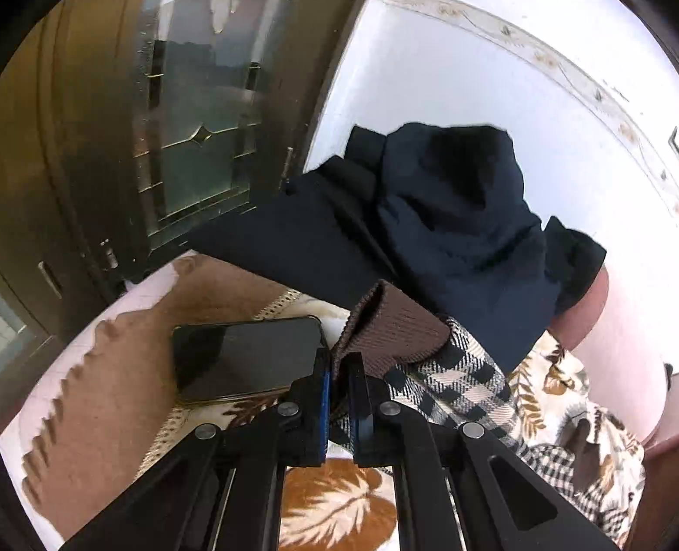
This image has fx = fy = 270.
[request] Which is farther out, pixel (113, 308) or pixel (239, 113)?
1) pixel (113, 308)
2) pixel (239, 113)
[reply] 2)
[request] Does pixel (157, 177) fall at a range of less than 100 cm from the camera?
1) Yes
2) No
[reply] 1)
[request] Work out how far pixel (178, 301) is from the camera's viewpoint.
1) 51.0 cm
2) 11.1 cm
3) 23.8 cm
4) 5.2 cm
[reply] 3)
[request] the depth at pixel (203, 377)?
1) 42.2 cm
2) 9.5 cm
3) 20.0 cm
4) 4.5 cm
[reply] 3)
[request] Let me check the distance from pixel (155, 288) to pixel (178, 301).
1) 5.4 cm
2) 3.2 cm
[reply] 2)
